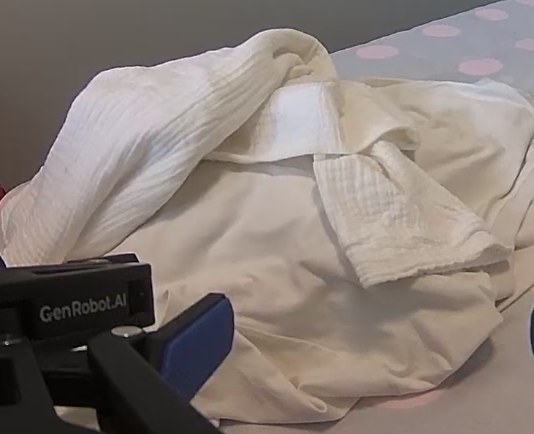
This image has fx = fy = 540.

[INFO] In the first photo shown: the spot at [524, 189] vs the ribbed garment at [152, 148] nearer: ribbed garment at [152, 148]
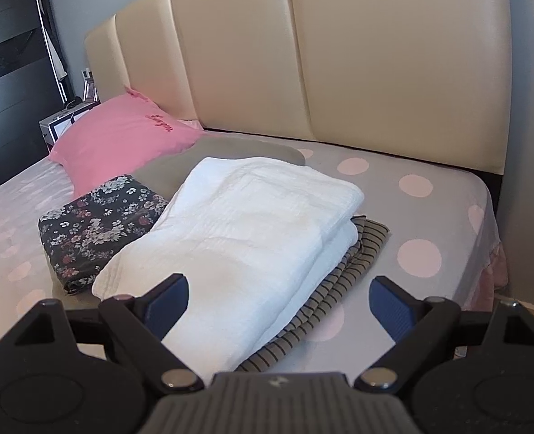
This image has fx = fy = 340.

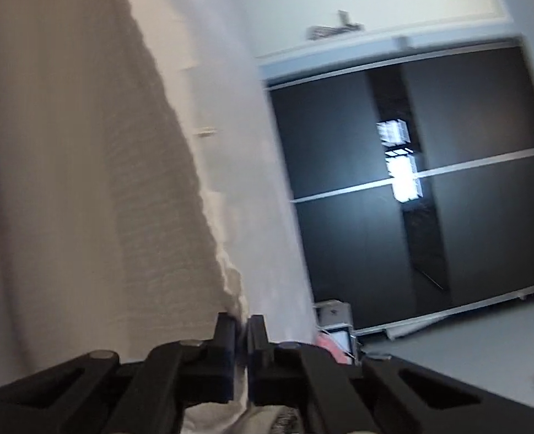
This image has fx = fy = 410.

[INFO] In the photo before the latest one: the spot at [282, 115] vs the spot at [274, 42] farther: spot at [282, 115]
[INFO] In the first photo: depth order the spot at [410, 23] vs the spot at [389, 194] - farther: spot at [410, 23]
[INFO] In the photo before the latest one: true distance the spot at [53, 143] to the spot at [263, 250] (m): 1.819
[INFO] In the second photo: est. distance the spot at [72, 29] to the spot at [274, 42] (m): 1.887
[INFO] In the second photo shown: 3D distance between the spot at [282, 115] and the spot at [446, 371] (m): 0.904
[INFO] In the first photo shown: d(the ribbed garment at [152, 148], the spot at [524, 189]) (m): 0.323
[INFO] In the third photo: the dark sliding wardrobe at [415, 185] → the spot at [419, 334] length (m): 1.004
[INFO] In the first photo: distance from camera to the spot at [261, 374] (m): 0.345
